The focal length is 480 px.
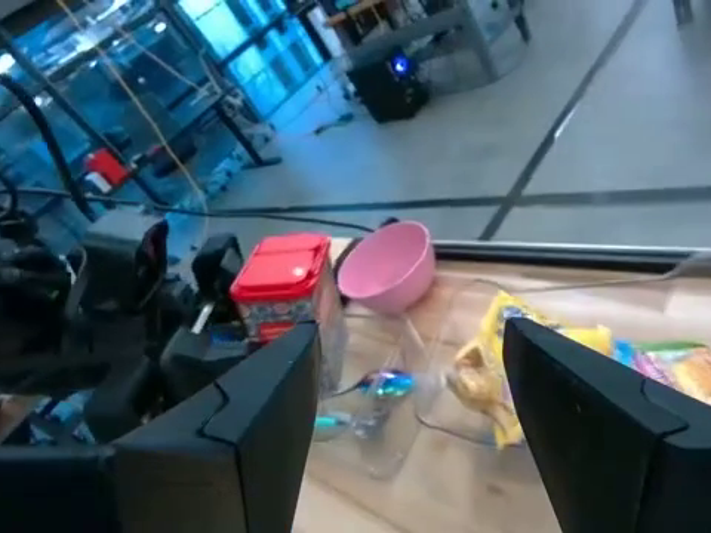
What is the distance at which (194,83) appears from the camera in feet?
15.524

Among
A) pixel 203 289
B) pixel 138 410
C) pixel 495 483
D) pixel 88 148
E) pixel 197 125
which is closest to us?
pixel 138 410

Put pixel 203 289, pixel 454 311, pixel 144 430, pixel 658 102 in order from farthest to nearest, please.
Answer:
pixel 658 102 → pixel 454 311 → pixel 203 289 → pixel 144 430

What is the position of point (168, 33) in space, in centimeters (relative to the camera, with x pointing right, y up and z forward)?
(-175.6, 219.0, 456.3)

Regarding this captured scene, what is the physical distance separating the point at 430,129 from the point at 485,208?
4.226 ft

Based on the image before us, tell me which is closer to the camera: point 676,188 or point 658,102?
point 676,188

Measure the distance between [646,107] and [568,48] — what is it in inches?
46.43

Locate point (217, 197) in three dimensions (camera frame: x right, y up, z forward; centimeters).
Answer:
(-140.0, 69.7, 494.1)

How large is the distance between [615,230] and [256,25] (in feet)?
14.109

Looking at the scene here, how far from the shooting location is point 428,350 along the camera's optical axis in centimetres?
60.9

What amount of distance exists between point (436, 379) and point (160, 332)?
35.9 centimetres

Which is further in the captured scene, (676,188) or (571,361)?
(676,188)

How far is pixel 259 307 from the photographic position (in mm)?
268

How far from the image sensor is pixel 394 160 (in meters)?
3.375

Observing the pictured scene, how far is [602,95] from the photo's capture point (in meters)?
2.491

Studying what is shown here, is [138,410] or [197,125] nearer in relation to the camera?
[138,410]

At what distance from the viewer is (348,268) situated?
0.741 meters

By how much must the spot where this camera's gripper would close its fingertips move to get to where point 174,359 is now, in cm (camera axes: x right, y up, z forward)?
(-10.7, -2.9, 14.0)

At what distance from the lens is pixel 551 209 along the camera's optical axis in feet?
6.743

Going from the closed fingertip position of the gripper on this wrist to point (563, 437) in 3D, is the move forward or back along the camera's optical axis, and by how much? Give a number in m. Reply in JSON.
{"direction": "back", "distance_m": 0.025}

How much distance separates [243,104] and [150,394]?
507.1 centimetres

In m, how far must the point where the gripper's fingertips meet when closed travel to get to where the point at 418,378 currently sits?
0.494

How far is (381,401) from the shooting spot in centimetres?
58.5

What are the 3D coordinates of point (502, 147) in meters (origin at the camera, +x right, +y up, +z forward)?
(0.828, 0.669, 2.663)

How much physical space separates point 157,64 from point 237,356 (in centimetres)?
503.4

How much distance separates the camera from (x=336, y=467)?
21.95 inches

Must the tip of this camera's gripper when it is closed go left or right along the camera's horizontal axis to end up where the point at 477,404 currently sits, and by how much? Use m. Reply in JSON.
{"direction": "right", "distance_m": 0.088}
